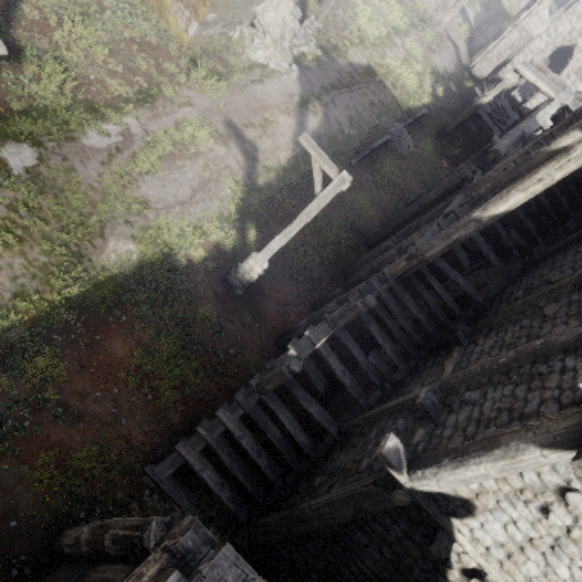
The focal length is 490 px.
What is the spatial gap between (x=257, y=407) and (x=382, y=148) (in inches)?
688

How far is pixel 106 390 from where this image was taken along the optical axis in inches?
415

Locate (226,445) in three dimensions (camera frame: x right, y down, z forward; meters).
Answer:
(-1.42, 3.43, 10.37)

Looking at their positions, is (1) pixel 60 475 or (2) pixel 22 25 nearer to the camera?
(1) pixel 60 475

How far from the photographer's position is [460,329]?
10.8m

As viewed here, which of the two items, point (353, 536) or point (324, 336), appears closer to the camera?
point (353, 536)

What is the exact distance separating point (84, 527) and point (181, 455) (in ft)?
9.67

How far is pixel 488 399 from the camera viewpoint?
7841mm

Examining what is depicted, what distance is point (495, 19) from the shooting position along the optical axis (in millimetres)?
45465

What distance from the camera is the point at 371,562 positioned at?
8.27 metres

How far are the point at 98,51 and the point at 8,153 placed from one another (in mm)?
5695

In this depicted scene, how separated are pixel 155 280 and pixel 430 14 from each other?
33133mm

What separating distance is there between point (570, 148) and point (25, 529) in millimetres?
11869

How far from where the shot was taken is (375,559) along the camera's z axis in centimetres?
821

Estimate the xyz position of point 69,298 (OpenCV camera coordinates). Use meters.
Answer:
(-5.07, 0.23, 11.11)

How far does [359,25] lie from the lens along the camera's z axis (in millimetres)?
29330

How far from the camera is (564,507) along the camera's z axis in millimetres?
6302

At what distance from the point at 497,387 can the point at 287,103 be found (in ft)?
53.3

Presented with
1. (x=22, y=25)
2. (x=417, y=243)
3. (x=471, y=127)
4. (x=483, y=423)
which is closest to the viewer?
(x=483, y=423)

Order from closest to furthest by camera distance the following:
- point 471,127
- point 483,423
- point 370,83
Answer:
point 483,423
point 370,83
point 471,127

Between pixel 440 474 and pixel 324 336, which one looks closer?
pixel 440 474

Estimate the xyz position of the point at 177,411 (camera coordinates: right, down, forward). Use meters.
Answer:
(-2.69, 2.91, 11.27)

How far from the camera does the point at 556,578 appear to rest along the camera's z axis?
675 centimetres
